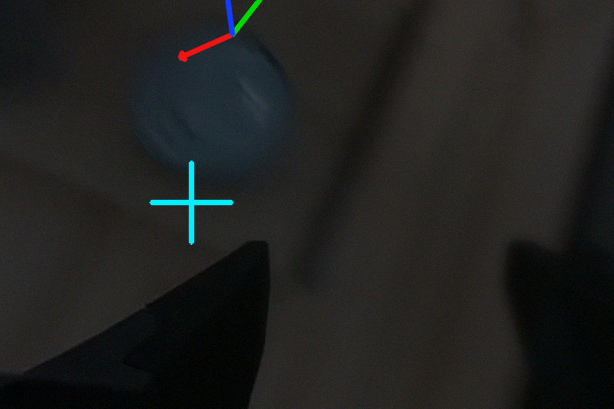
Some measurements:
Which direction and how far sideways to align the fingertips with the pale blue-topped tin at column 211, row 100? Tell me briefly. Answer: My estimate is 7.7 cm to the left.
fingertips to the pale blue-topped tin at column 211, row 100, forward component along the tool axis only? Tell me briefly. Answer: Approximately 17.1 cm.
